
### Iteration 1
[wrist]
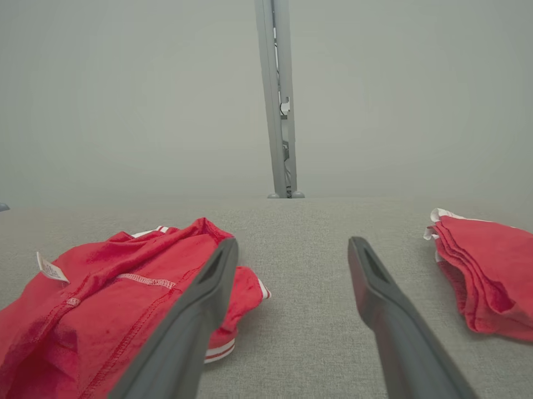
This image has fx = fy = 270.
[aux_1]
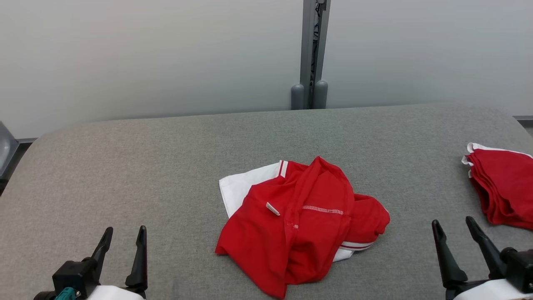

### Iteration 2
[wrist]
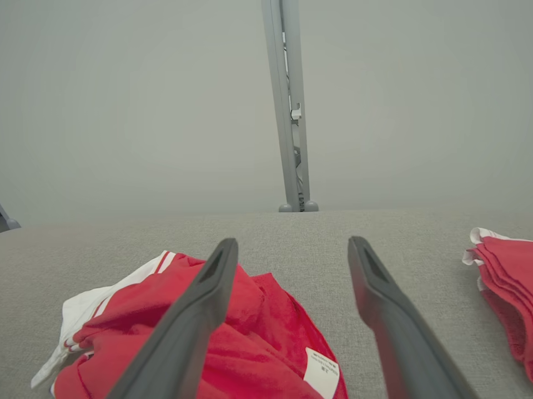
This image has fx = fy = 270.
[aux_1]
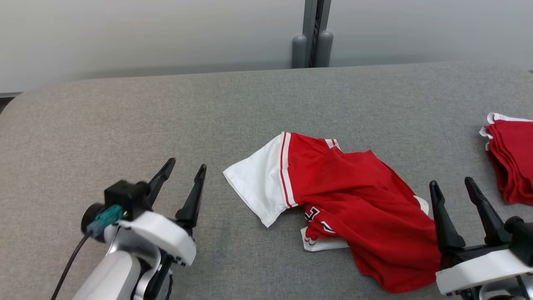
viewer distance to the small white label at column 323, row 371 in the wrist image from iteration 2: 15.8 centimetres
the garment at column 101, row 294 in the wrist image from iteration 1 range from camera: 23.0 centimetres
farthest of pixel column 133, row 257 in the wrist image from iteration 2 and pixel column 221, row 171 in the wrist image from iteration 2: pixel column 221, row 171 in the wrist image from iteration 2
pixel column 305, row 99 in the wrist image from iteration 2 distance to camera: 66.4 centimetres
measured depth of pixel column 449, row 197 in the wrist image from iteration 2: 69.3 centimetres
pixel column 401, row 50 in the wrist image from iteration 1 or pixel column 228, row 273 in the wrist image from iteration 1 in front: pixel column 228, row 273 in the wrist image from iteration 1
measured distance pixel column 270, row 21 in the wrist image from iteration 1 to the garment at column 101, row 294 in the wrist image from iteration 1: 64.6 centimetres
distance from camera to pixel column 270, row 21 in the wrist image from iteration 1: 64.1 centimetres
